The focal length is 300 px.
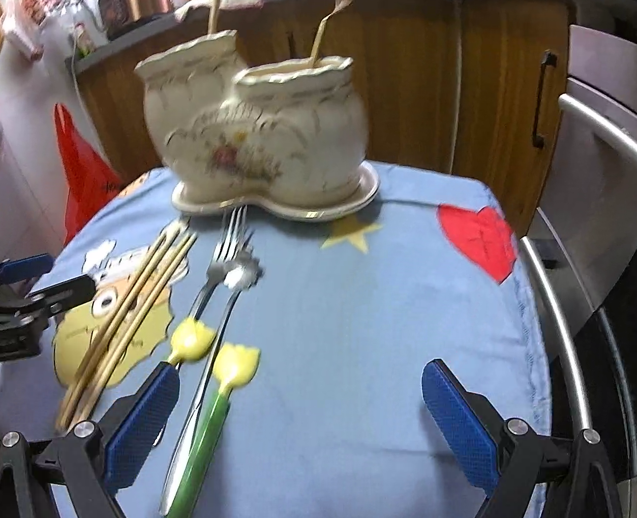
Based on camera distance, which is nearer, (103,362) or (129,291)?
(103,362)

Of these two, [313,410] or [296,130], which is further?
[296,130]

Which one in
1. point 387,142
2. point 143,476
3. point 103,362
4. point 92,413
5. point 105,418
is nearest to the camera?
point 105,418

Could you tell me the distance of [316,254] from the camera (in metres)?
0.21

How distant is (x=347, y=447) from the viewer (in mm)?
116

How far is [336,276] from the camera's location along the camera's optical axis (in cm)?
19.4

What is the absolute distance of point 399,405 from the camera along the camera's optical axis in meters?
0.13

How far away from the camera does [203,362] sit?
15.5 cm

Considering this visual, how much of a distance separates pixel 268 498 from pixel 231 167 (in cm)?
21.0

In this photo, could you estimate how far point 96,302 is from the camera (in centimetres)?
19.8

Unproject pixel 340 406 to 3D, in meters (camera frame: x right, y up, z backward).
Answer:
(0.011, -0.070, -0.132)

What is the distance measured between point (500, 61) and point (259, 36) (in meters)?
0.58

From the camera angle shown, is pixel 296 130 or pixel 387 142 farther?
pixel 387 142

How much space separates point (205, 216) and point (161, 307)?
0.10 meters

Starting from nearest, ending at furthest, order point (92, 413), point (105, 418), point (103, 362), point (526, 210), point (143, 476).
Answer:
point (105, 418)
point (143, 476)
point (92, 413)
point (103, 362)
point (526, 210)

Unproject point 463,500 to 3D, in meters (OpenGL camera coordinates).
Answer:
(0.066, -0.102, -0.089)

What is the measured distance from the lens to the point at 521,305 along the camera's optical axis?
0.537 feet

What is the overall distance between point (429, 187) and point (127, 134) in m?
1.03

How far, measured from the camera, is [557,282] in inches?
12.17

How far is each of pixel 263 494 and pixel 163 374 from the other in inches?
2.78

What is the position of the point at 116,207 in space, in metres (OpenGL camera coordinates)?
(-0.236, 0.066, -0.298)

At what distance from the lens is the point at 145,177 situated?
340 millimetres

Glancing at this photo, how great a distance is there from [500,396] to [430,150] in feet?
2.75
